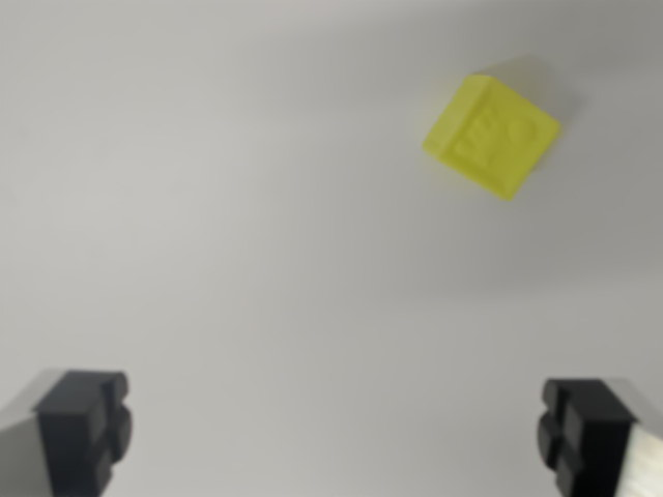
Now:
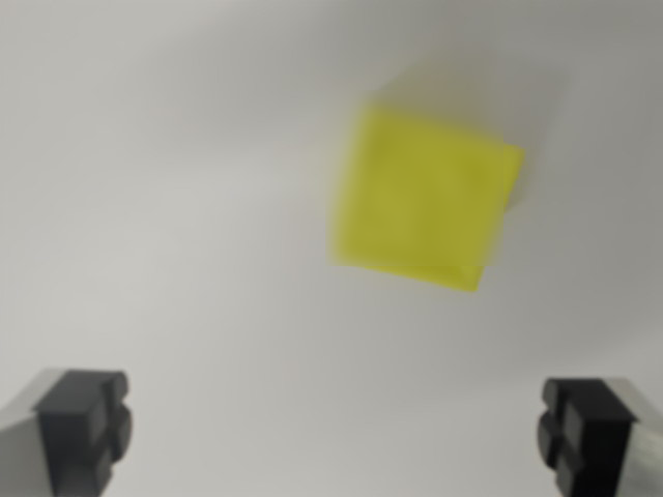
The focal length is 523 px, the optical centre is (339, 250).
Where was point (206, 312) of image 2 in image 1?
[317, 179]
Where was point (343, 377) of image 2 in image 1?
[387, 251]
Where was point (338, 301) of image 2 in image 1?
[403, 198]
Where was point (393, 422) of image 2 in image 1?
[407, 293]
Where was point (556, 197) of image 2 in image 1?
[558, 172]
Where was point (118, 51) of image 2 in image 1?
out of view
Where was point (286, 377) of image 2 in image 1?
[351, 240]
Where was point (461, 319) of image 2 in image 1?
[475, 234]
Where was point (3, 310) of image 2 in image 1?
[185, 134]
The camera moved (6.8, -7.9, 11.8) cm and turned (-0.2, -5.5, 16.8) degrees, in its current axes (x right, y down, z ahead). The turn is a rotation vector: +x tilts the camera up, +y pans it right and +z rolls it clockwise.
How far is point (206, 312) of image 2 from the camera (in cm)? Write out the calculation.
Same point in image 1: (317, 179)
Lens distortion: small
With the camera's turn undone = (317, 179) rotated by (0.2, 5.5, -16.8) degrees = (347, 179)
Disparity in x = 347 - 206 = 141 px
Pixels from centre = 347 - 339 = 8 px
Depth = (focal length * move right - pixels from centre * move ahead) / disparity = (523 * 6.8 - 8 * 11.8) / 141 = (3556.4 - 94.4) / 141 = 3462 / 141 = 24.6 cm
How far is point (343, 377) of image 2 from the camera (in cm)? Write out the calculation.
Same point in image 1: (387, 251)
Lens distortion: small
With the camera's turn undone = (387, 251) rotated by (0.2, 5.5, -16.8) degrees = (435, 228)
Disparity in y = 228 - 377 = -149 px
Pixels from centre = 228 - 250 = -22 px
Depth = (focal length * move down - pixels from centre * move ahead) / disparity = (523 * (-7.9) - (-22) * 11.8) / (-149) = (-4131.7 - (-259.6)) / (-149) = -3872.1 / (-149) = 26.0 cm
